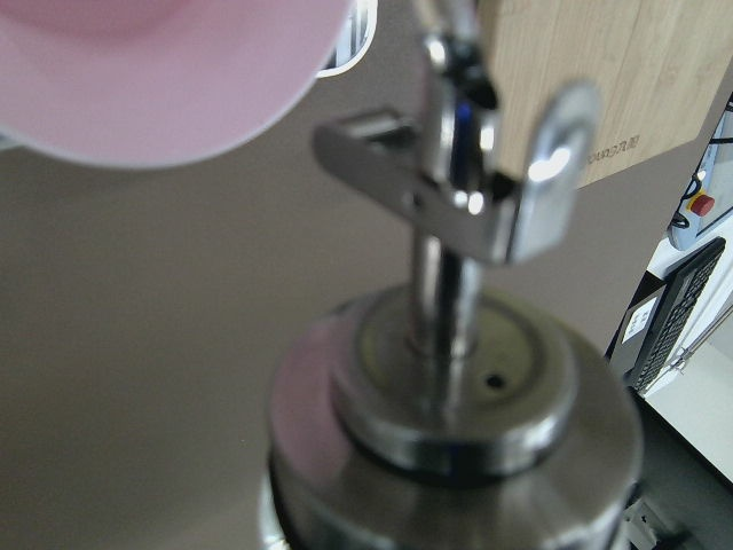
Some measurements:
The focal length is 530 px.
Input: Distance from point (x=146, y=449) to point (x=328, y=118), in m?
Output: It's about 0.24 m.
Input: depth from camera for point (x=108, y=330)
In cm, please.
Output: About 27 cm.
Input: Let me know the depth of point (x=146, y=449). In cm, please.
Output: Roughly 33 cm from the viewpoint.
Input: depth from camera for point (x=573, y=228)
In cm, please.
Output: I'd say 45 cm.
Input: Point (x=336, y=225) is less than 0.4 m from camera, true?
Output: Yes
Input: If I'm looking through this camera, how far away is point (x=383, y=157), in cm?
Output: Maybe 11 cm.
